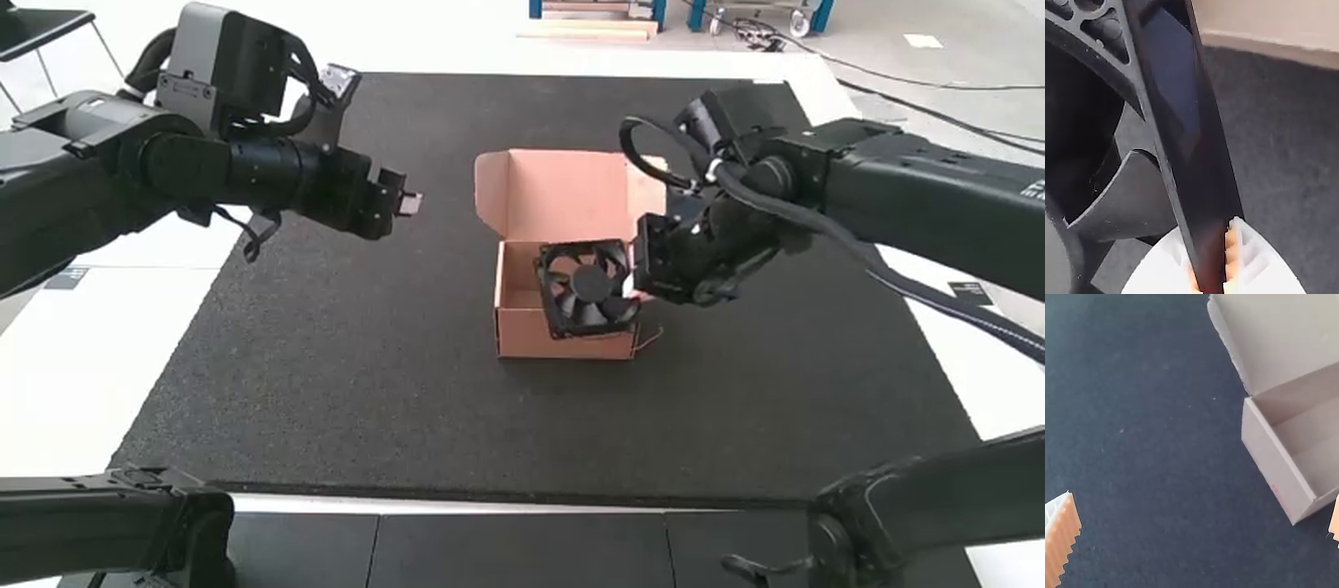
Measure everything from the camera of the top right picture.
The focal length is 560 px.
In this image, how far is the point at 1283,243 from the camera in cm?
27.0

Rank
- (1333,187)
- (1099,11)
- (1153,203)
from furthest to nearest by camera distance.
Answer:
(1333,187)
(1153,203)
(1099,11)

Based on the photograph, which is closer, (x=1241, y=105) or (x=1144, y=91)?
(x=1144, y=91)

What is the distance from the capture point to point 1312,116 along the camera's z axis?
0.26 m

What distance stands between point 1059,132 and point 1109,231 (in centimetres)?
2.8

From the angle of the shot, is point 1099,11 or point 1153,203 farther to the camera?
point 1153,203

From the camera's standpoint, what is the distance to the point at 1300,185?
0.872 ft

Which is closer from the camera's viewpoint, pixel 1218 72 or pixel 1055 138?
pixel 1055 138

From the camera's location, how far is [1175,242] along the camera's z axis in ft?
0.44

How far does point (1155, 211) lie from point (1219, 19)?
0.17 meters

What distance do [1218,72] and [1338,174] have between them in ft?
0.26

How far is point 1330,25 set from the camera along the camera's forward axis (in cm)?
25.4

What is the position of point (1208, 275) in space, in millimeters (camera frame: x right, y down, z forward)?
(4, 30, 127)

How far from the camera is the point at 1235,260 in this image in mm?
129

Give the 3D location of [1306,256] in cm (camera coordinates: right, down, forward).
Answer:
(5.6, 5.4, 26.5)

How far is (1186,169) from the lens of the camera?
0.395 ft

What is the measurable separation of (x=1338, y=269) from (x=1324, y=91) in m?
0.09

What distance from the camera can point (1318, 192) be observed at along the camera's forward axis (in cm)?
26.2

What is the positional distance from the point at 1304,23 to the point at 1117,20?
173mm

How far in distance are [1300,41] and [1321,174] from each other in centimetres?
6.5

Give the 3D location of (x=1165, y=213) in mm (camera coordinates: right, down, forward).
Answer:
(-6, 16, 132)

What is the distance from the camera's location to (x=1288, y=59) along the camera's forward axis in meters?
0.26

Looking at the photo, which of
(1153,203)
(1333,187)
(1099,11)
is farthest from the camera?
(1333,187)
